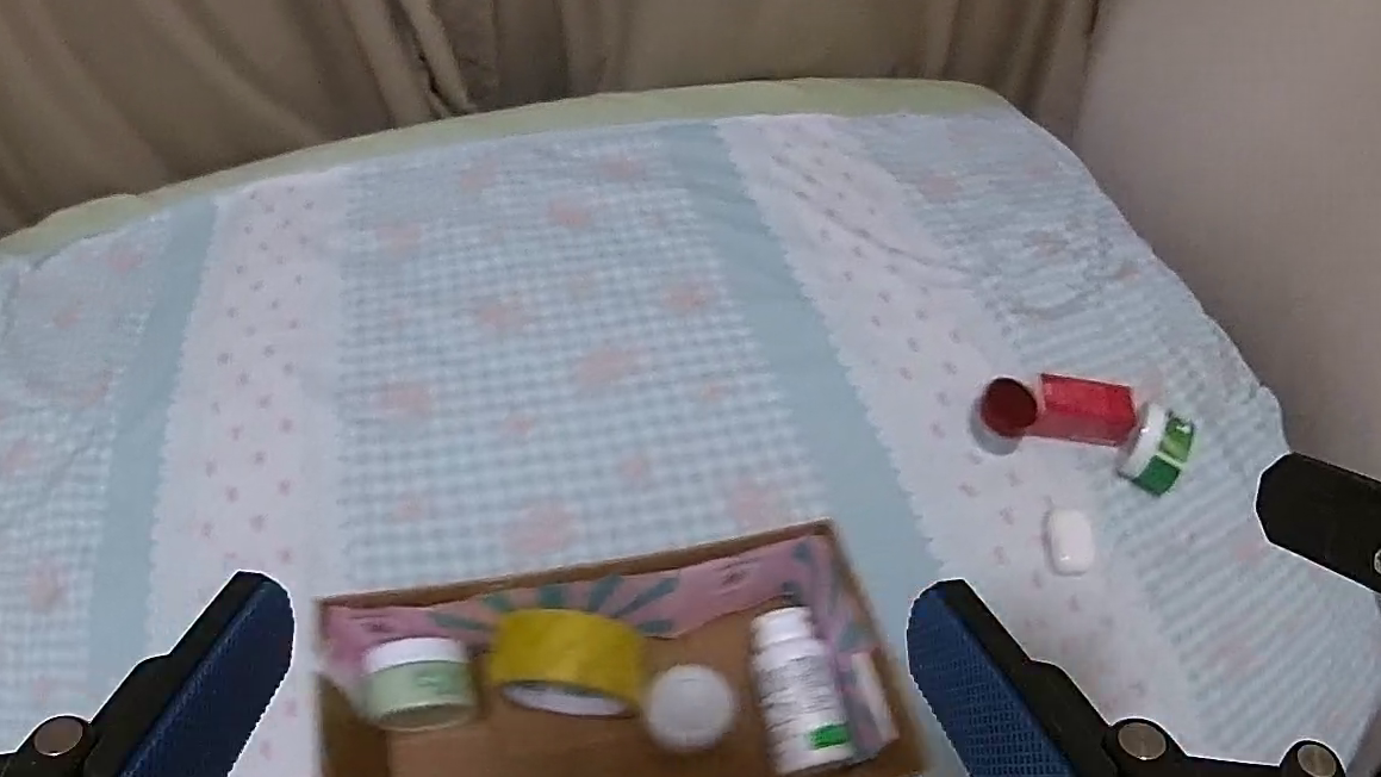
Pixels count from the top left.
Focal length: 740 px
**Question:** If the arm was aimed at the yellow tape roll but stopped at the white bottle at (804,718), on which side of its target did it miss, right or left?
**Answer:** right

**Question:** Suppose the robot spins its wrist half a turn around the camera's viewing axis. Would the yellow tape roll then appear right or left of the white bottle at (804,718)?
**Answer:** right

